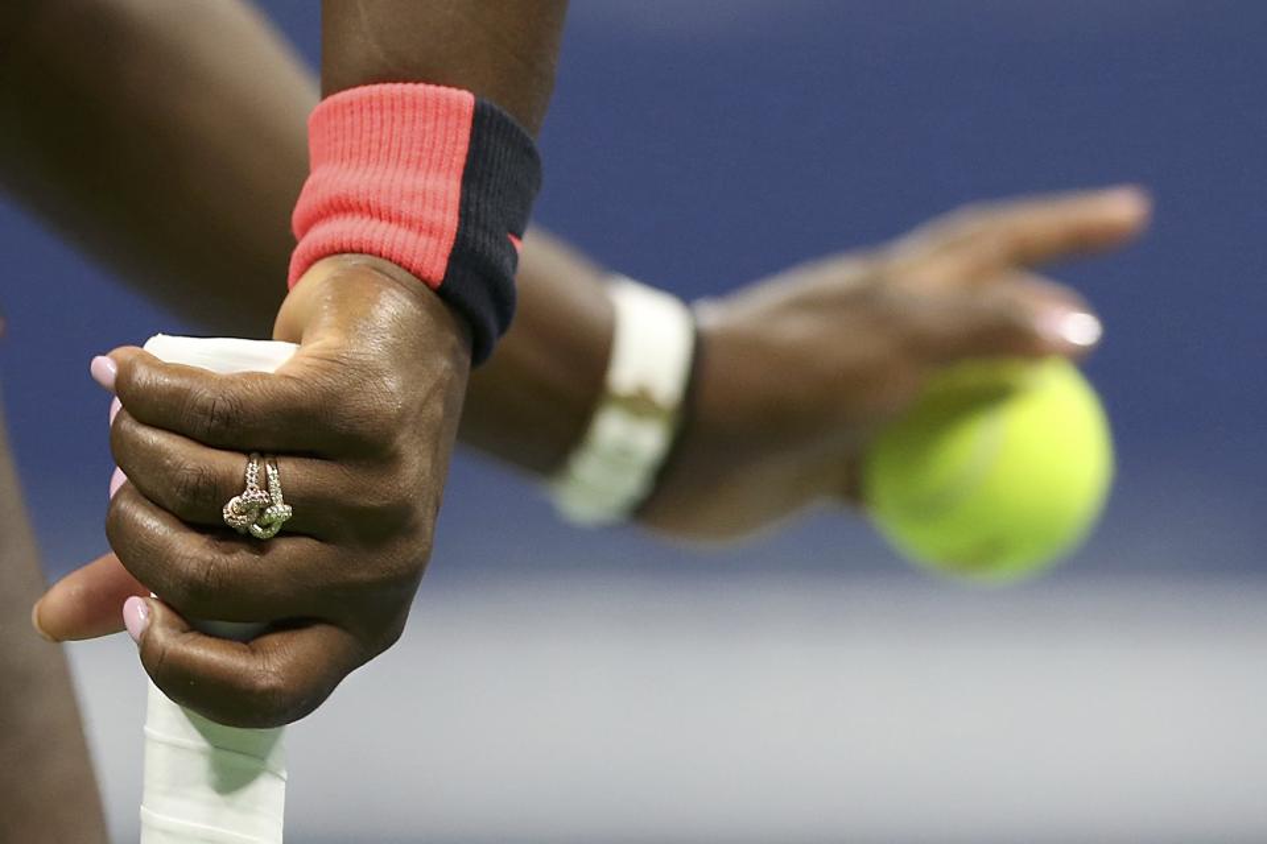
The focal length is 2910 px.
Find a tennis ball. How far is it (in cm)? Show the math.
Position in the image: (991, 468)
Edge pixels: (880, 526), (1102, 413)
Size in the image = √((1102 - 880)² + (526 - 413)²) = 249 px
True size ≈ 6.6 cm
Depth = focal length × true size / size in the image = 2910 × 6.6 / 249 = 77.1 cm
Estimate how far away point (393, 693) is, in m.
0.97
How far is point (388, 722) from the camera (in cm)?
95.8
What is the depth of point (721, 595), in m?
1.06
